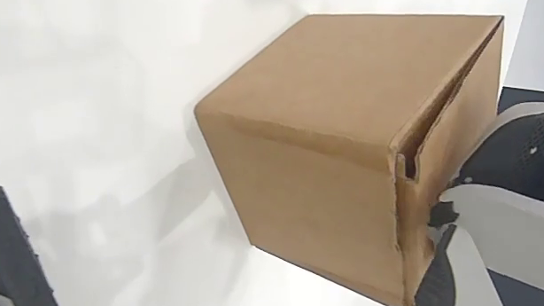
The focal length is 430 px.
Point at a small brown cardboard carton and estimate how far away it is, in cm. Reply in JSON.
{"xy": [331, 151], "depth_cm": 11.8}
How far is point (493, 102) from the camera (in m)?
0.149
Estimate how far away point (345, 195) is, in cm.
12.7
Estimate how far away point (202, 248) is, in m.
0.185
